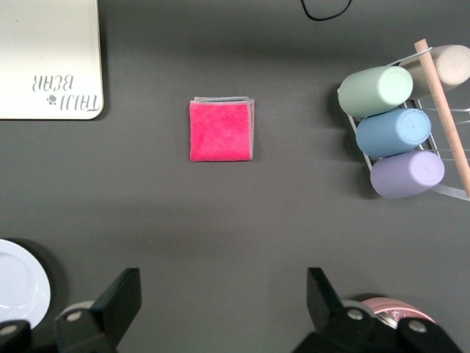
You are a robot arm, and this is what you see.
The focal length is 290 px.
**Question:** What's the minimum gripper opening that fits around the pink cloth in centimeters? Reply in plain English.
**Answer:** In reality, the pink cloth is 12.0 centimetres wide.

